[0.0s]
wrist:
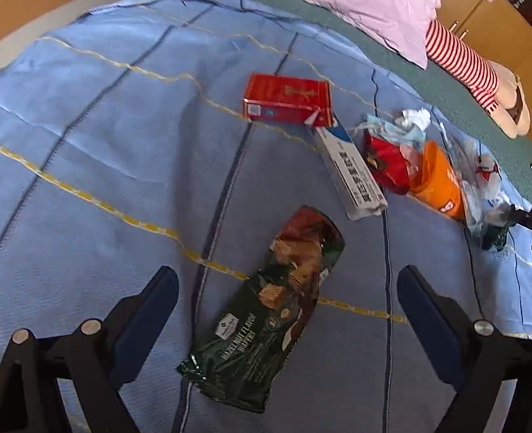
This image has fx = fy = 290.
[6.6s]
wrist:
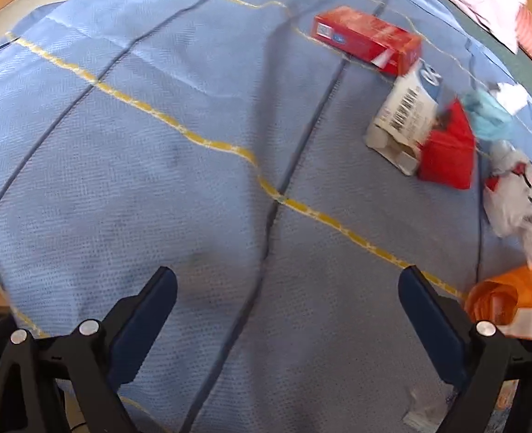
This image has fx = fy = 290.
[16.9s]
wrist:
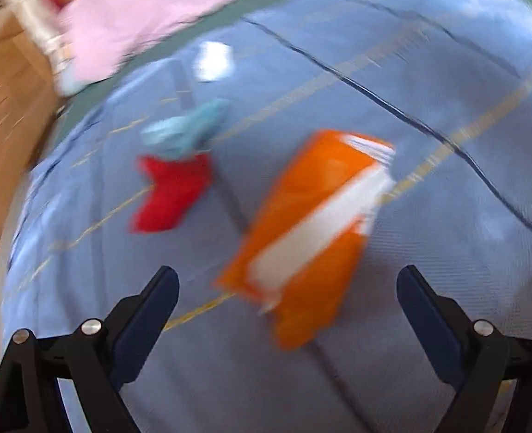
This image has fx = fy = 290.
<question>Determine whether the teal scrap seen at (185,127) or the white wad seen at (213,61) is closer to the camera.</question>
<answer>The teal scrap</answer>
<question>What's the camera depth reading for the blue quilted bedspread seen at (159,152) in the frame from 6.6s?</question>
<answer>~5.9 inches</answer>
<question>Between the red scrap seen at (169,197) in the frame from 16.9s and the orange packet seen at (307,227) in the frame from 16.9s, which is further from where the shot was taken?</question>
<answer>The red scrap</answer>
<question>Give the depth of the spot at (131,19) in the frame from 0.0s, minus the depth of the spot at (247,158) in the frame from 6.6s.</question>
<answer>5.4 inches</answer>
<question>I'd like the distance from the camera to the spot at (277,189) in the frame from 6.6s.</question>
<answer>~6.2 inches</answer>
